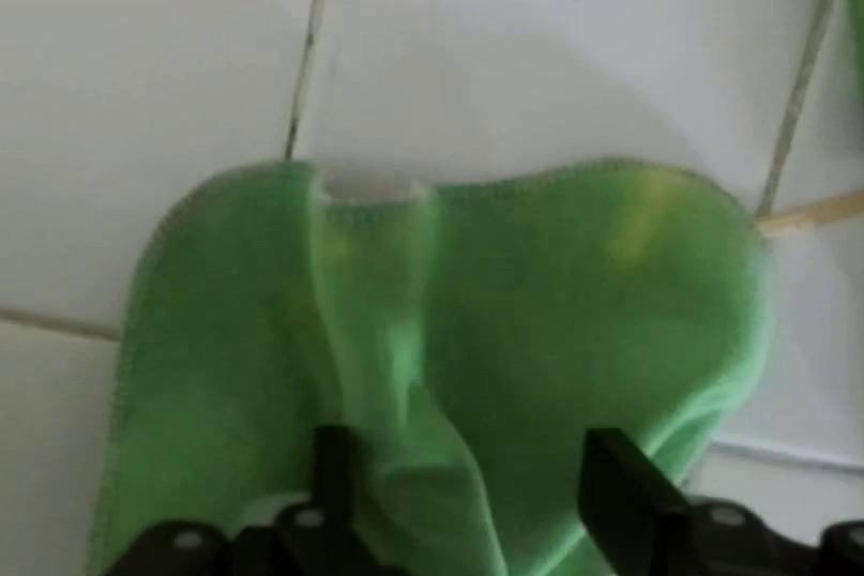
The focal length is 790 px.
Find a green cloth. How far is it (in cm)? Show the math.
Position in the image: (475, 319)
Edges: (125, 331), (711, 429)
Span in the image = √((711 − 125)² + (429 − 331)²) = 594 px
True span ≈ 13.5 cm
Depth = focal length × true span / span in the image = 790 × 13.5 / 594 = 18.0 cm
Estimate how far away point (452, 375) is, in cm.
17.9
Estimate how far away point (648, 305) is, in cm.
17.4
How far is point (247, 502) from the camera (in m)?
0.18
